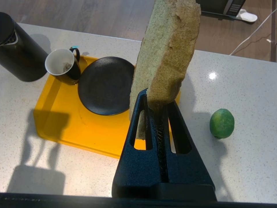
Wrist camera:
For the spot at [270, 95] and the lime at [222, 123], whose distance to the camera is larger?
spot at [270, 95]
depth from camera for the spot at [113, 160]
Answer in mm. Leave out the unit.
541
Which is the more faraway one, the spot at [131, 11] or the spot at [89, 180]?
spot at [131, 11]
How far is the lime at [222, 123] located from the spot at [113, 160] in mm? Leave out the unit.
320
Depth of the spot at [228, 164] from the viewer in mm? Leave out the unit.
520
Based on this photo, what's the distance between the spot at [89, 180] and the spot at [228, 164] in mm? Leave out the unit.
396
